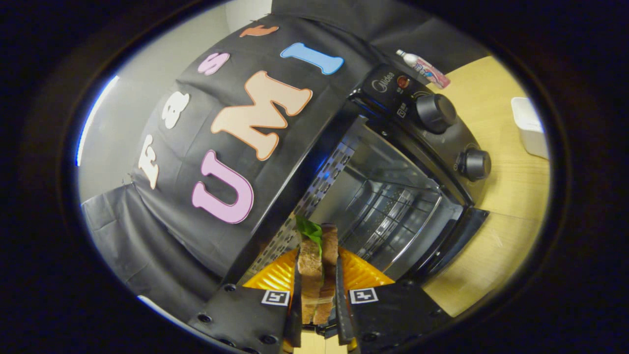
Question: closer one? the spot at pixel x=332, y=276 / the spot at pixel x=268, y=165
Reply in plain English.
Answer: The spot at pixel x=332, y=276 is in front.

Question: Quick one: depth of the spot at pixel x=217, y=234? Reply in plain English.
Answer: It's 633 millimeters away.

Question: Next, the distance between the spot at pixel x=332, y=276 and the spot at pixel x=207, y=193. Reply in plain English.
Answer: Estimated: 716 millimeters.

